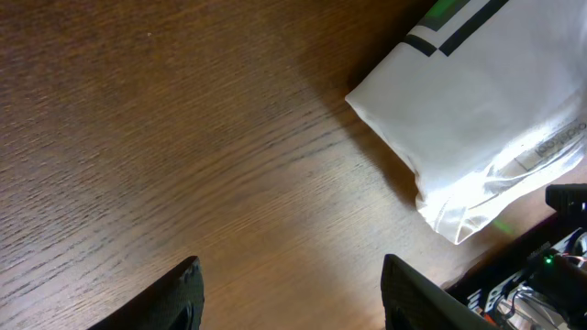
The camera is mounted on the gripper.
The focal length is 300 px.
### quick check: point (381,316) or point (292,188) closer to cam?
point (292,188)

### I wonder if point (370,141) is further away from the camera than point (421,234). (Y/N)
N

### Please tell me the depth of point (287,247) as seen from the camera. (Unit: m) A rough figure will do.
0.23

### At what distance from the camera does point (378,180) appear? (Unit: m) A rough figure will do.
0.23

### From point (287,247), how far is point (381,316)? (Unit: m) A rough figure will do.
0.21

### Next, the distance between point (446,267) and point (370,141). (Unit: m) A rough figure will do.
0.26

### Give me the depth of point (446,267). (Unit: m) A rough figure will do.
0.37

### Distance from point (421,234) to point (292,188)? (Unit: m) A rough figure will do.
0.18

